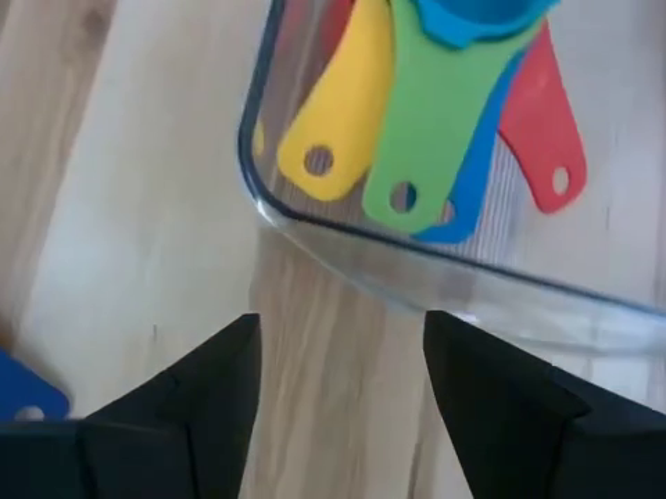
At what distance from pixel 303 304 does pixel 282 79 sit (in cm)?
10.9

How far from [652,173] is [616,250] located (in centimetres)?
5.2

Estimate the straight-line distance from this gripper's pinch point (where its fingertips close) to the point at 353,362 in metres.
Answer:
0.101

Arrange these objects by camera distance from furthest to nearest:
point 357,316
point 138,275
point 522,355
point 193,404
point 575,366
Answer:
point 575,366
point 357,316
point 138,275
point 522,355
point 193,404

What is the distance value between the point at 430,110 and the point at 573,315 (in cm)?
14.5

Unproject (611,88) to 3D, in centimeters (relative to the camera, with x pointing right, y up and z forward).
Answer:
(15.6, 9.1, 26.3)

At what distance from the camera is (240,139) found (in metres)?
0.209

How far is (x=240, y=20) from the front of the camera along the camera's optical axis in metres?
0.218

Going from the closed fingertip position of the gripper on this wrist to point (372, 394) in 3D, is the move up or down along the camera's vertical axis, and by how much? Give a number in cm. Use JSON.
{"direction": "down", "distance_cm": 4.6}

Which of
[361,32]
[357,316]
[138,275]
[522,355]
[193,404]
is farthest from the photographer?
[357,316]

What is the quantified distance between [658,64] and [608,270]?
5.12 inches

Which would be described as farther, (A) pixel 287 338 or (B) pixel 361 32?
(A) pixel 287 338

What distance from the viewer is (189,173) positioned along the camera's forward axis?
0.660ft

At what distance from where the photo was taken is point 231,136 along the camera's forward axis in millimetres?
208

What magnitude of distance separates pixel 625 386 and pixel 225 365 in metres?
0.237

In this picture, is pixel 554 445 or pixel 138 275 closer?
pixel 554 445

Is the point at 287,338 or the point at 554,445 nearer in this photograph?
the point at 554,445

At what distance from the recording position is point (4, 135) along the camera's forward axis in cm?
18.5

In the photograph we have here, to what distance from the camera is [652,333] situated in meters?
0.245

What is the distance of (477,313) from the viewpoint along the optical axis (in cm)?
22.3

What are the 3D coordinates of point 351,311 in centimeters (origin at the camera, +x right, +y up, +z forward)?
(0.8, -2.9, 20.9)

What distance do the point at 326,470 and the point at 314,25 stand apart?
8.37 inches

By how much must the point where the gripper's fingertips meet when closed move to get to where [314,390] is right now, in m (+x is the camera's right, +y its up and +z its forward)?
(-0.011, -0.043, 0.090)

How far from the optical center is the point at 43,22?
19.6 centimetres

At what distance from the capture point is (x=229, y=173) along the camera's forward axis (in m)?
0.205

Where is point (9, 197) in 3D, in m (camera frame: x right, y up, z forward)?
(-0.139, 0.022, 0.181)

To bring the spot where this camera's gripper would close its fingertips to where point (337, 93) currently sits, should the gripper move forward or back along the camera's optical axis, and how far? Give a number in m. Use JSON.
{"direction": "forward", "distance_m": 0.044}
